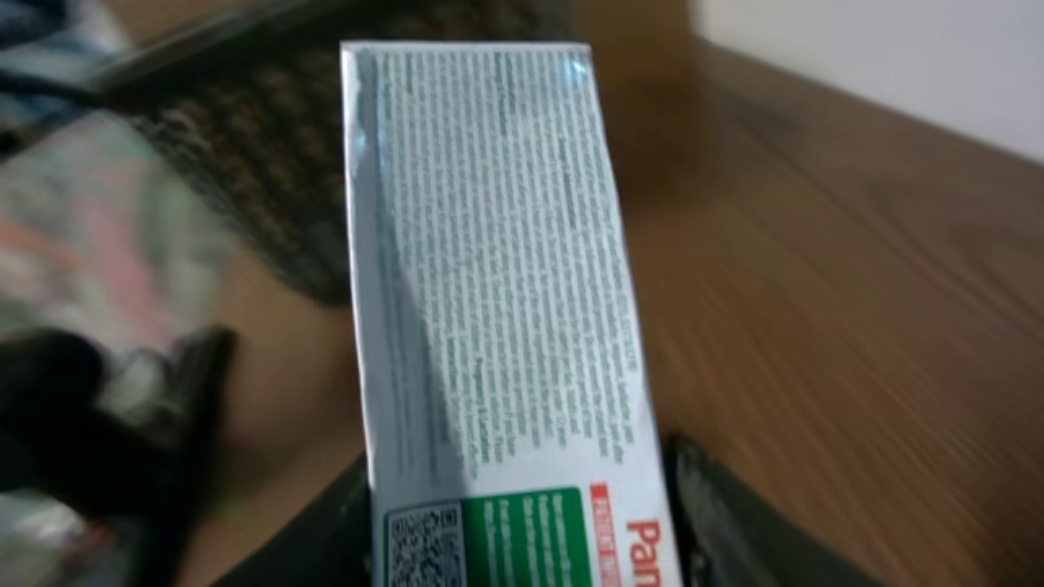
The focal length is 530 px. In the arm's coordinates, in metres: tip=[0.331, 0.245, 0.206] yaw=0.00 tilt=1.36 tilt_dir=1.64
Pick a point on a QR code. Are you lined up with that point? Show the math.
QR code: pixel (426, 548)
Spot straight below the gripper: (516, 485)
Gap right in the picture ≈ -0.010 m
Gap up in the picture ≈ -0.017 m
Picture right, in the arm's axes = (cos(yaw), sin(yaw)) = (cos(0.00), sin(0.00)) = (1.000, 0.000)
Picture up, in the arm's axes = (-sin(yaw), cos(yaw)) = (0.000, 1.000)
Move = gap right * picture right + gap up * picture up = -0.010 * (1.000, 0.000) + (-0.017) * (0.000, 1.000) = (-0.010, -0.017) m
Target = tip + move = (0.331, 0.245) + (-0.010, -0.017) = (0.321, 0.228) m
Distance to move = sqrt((-0.010)^2 + (-0.017)^2) = 0.01972 m
Lined up (within 0.02 m)? 0.01972 < 0.02, so yes
